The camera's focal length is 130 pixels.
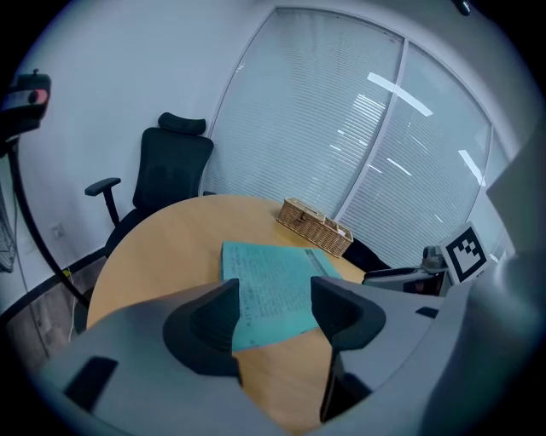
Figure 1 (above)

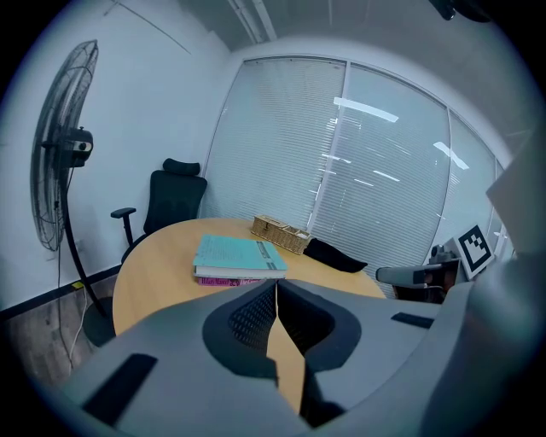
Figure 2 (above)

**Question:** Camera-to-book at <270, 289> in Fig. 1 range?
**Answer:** 17.4 cm or so.

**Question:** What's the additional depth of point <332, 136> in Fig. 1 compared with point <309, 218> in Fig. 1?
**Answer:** Estimated 15.9 cm.

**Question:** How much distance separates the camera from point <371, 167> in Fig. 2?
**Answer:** I'd estimate 74.3 cm.

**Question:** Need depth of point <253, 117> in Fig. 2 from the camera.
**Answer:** Approximately 92.2 cm.

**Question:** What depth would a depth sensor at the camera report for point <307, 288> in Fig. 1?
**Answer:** 19.7 cm from the camera.

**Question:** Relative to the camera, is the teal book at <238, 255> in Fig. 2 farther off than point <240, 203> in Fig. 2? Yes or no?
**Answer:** No

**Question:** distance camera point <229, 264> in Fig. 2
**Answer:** 28.9 cm from the camera.

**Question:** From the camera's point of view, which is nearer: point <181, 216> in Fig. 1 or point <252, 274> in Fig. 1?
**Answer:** Point <252, 274> in Fig. 1 is nearer.

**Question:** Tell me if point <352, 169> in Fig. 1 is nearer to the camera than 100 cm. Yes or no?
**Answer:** Yes

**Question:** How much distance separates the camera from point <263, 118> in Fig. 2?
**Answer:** The camera is 90.0 cm from point <263, 118> in Fig. 2.

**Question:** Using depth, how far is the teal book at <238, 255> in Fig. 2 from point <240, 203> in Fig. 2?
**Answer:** I'd say 77.2 cm.

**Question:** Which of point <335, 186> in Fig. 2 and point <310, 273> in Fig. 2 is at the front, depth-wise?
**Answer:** I'd say point <310, 273> in Fig. 2.

